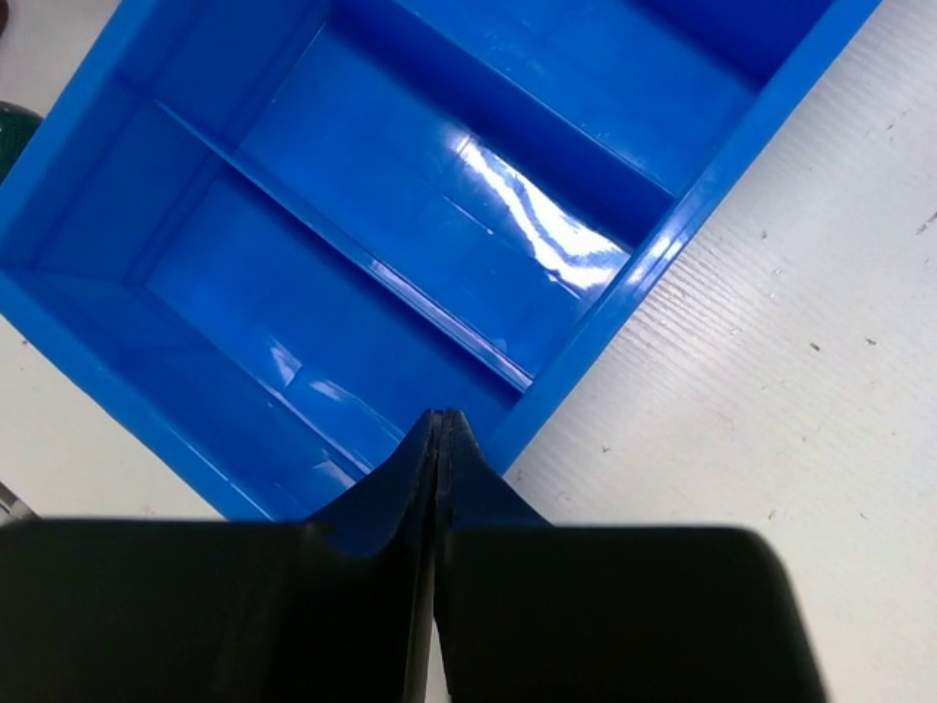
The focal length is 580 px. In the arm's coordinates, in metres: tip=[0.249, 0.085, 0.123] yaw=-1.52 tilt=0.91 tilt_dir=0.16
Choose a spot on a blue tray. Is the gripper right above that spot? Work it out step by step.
Blue tray: pixel (337, 194)
Spot straight below the gripper: (488, 402)
Error right in the picture ~ -0.069 m
Error up in the picture ~ 0.095 m
Picture right, in the arm's axes = (cos(yaw), sin(yaw)) = (cos(-1.52), sin(-1.52)) = (0.051, -0.999)
Picture up, in the arm's axes = (-sin(yaw), cos(yaw)) = (0.999, 0.051)
Move = error right * picture right + error up * picture up = -0.069 * (0.051, -0.999) + 0.095 * (0.999, 0.051) = (0.091, 0.074) m
New position = tip + move = (0.249, 0.085) + (0.091, 0.074) = (0.340, 0.159) m
Length of the move = sqrt(0.091**2 + 0.074**2) = 0.117 m
Lined up (within 0.02 m)? 0.117 >= 0.02, so no
